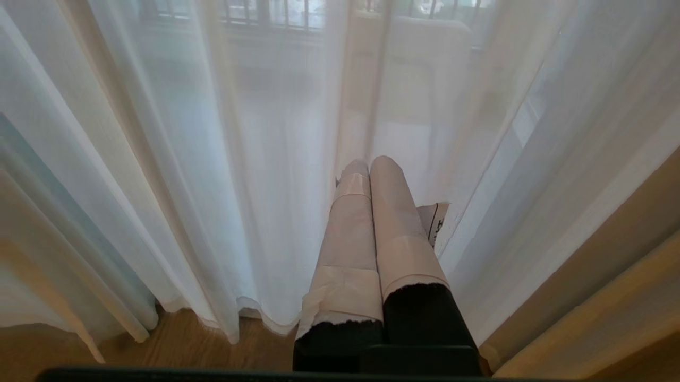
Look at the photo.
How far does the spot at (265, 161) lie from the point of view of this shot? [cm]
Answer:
The camera is 63.6 centimeters from the spot at (265, 161).
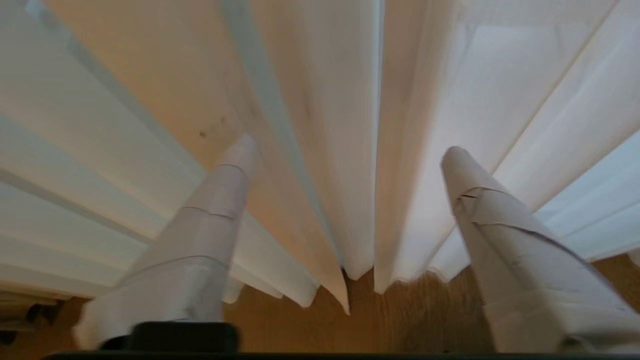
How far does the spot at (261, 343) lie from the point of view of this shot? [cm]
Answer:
The camera is 120.5 centimeters from the spot at (261, 343).
